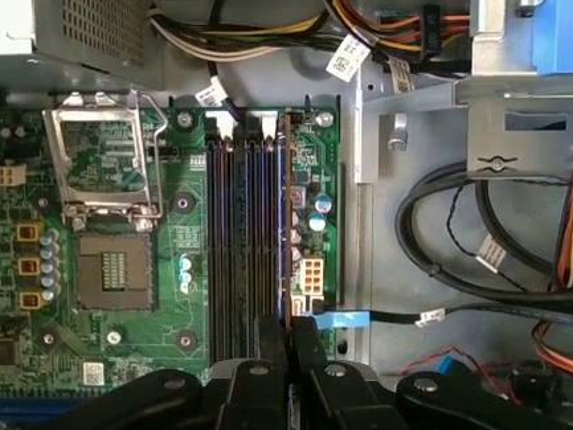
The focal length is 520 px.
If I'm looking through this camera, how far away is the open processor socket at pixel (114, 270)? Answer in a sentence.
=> Relative to the camera, the open processor socket at pixel (114, 270) sits at a depth of 27.9 cm.
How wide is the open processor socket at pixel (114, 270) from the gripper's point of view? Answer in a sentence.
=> The span of the open processor socket at pixel (114, 270) from edge to edge is 4.0 cm.
